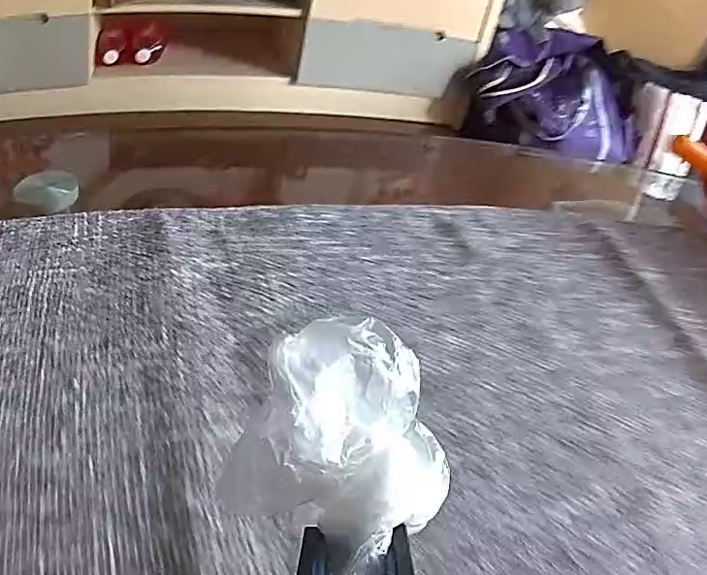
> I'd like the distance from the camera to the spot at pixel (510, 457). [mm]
246
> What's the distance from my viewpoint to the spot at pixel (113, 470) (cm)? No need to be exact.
20
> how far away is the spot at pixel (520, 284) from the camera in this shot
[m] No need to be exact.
0.35
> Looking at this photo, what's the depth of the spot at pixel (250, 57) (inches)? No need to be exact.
58
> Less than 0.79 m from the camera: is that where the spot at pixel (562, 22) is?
no
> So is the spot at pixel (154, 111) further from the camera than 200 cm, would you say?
no
